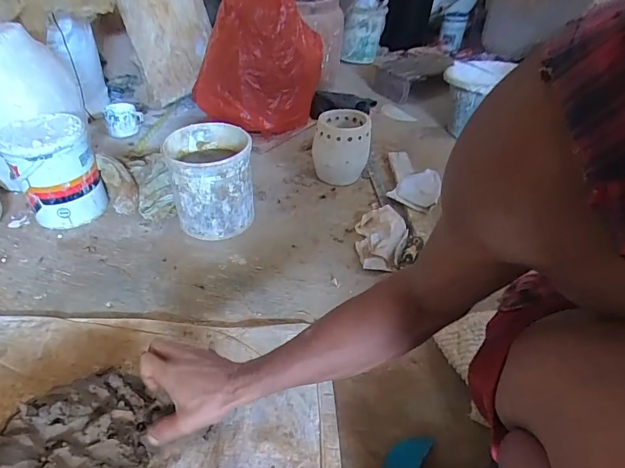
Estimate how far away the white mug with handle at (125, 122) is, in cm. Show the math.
Endpoints: (104, 118), (143, 118)
Actual span ≈ 12.3 cm
Span in pixels = 143 - 104 = 39 px
Focal length ≈ 400 px
Distance from the camera = focal length × actual span / span in pixels = 400 × 12.3 / 39 = 126.2 cm
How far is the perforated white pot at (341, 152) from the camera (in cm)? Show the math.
Endpoints: (341, 109), (341, 186)
Actual span ≈ 19.0 cm
Span in pixels = 186 - 109 = 77 px
Distance from the camera = focal length × actual span / span in pixels = 400 × 19.0 / 77 = 98.7 cm
